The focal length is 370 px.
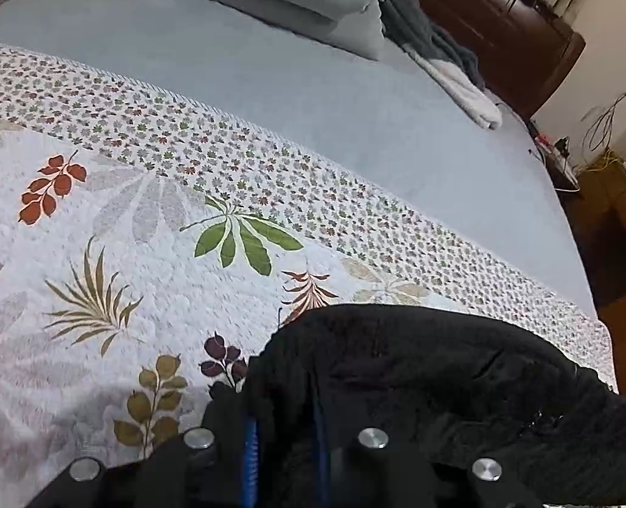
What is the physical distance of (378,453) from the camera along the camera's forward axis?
7.1 centimetres

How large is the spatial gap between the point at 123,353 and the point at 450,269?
50.1 cm

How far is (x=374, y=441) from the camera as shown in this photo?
0.07 m

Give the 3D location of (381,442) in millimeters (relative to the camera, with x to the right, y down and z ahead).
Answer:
(16, 42, 74)

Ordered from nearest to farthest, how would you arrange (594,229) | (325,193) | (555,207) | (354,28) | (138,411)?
(138,411) < (325,193) < (354,28) < (555,207) < (594,229)

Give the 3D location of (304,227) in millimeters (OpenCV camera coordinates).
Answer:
(-11, -33, 475)

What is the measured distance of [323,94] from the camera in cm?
68.7

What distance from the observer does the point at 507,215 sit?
0.82 m

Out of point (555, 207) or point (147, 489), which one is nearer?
point (147, 489)

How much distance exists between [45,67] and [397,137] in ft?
2.16

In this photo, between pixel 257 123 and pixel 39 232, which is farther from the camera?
pixel 257 123

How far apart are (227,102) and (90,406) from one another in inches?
18.21

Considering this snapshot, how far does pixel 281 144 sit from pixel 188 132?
0.14 metres

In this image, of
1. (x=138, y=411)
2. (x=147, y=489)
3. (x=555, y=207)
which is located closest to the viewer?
(x=147, y=489)

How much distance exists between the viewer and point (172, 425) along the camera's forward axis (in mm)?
264

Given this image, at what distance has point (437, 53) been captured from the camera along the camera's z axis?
108.1cm

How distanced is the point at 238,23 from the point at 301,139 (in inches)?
15.12

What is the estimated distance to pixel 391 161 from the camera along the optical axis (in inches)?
26.44

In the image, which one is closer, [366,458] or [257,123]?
[366,458]

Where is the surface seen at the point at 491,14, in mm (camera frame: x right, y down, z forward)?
(829, -1093, 1292)

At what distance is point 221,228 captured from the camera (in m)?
0.40

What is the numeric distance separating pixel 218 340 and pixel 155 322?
0.201 feet

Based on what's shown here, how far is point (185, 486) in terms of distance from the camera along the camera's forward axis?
0.189ft
